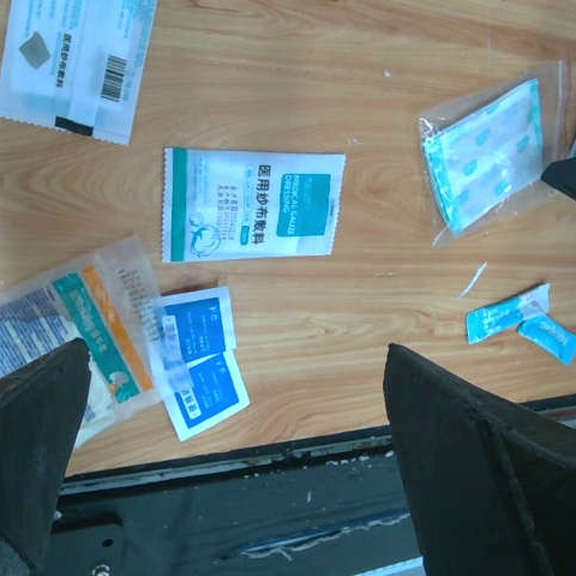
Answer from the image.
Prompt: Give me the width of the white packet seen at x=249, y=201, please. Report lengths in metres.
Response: 0.057

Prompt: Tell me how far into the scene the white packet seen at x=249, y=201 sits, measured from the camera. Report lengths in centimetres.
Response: 28.0

